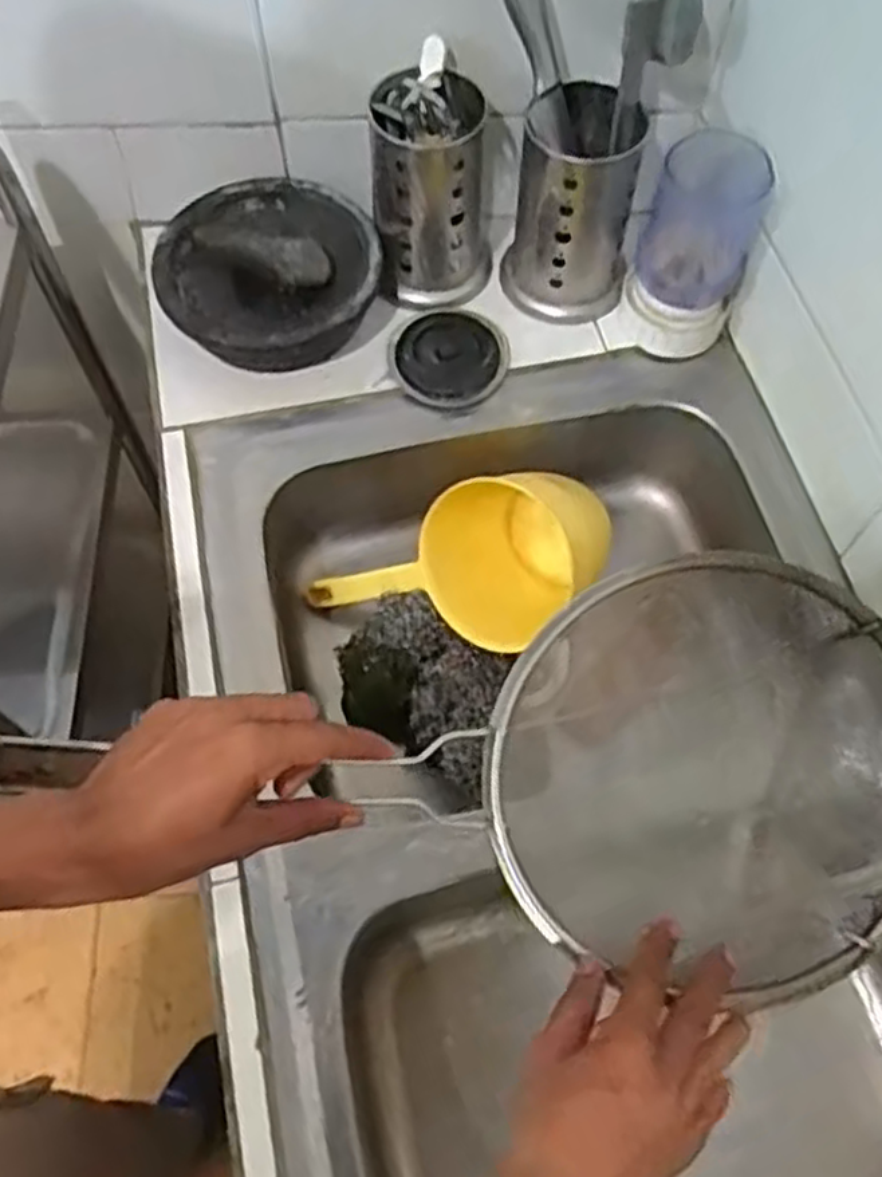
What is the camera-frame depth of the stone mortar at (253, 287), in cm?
82.3
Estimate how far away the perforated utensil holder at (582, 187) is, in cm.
79.8
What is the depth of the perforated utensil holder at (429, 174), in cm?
80.0
